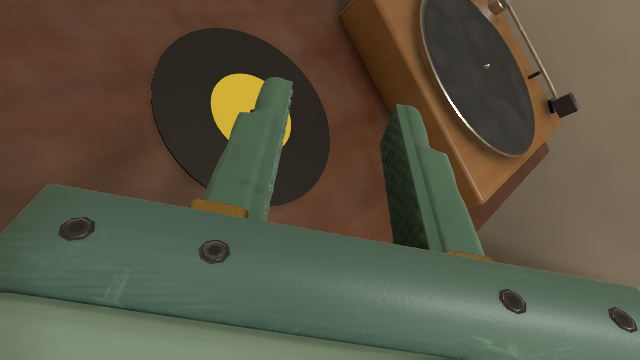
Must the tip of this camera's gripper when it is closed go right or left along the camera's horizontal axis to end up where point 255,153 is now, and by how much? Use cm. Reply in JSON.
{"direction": "left", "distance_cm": 2.5}

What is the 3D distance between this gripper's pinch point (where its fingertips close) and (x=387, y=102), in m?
0.329

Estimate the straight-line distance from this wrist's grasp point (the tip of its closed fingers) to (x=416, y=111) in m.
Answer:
0.030

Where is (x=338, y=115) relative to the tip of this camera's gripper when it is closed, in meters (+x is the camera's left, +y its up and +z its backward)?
(-0.013, 0.045, -0.267)

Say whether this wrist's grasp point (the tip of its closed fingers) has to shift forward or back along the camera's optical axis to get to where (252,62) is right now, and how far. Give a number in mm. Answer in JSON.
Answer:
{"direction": "forward", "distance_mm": 215}

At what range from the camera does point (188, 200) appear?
11.32 inches

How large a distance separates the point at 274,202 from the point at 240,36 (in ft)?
0.543

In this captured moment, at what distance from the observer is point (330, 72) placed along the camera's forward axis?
1.417ft

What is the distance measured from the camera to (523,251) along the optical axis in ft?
3.073

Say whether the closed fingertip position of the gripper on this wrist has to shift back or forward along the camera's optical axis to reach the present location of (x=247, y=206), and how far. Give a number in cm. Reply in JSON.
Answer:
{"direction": "back", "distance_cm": 6.4}

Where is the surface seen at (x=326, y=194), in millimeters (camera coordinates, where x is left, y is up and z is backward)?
(-6, -14, -371)

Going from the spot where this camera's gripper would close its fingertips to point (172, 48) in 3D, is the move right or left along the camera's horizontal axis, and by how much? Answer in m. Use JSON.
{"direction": "left", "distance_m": 0.130}

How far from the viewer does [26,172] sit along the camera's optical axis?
0.233 m

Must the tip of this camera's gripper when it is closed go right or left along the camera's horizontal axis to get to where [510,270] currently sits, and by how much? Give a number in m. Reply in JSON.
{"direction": "right", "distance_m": 0.028}

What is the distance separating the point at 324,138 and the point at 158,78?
164 mm

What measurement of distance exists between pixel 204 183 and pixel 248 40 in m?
0.158

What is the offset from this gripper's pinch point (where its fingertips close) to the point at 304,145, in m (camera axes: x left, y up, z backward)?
(0.022, 0.008, -0.221)

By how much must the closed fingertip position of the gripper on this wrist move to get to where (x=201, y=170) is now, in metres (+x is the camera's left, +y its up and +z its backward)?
(0.100, -0.018, -0.149)

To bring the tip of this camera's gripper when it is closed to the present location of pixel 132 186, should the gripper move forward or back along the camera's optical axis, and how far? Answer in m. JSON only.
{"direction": "forward", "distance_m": 0.117}

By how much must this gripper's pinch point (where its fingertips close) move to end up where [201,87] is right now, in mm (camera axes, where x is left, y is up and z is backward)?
(107, 52, -173)
